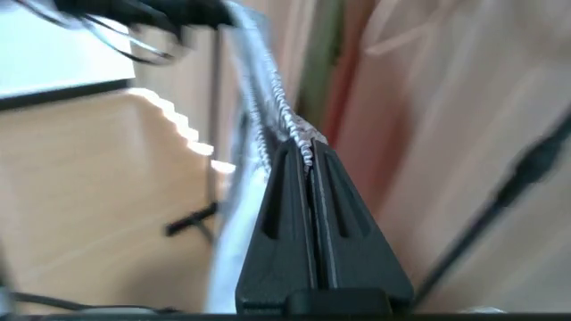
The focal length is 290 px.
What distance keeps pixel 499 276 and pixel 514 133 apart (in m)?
0.304

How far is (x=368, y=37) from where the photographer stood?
60.2 centimetres

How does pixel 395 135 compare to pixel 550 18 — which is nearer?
pixel 550 18

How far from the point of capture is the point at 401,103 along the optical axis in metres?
0.612

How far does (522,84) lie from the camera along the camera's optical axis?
450mm

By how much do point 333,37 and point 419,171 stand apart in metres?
0.354

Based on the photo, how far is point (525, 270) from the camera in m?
0.547

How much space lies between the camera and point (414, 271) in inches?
29.47

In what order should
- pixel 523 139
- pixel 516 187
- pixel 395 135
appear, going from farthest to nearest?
pixel 395 135
pixel 523 139
pixel 516 187

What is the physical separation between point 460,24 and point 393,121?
22.0 centimetres

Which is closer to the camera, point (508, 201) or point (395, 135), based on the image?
point (508, 201)

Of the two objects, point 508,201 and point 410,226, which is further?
point 410,226

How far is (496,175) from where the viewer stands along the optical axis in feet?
1.718

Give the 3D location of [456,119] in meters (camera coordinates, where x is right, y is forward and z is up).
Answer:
(0.323, 0.541, 0.079)

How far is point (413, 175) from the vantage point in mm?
650

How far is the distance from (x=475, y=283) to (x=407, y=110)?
0.407 metres

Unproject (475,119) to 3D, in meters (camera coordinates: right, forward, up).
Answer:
(0.344, 0.518, 0.074)

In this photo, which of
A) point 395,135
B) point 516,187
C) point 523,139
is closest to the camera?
point 516,187

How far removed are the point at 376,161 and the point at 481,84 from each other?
11.11 inches

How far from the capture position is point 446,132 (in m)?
0.563

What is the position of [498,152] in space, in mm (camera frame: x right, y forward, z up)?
(379, 509, 14)

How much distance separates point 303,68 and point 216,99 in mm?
425

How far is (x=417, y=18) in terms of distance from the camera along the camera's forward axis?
51.8cm
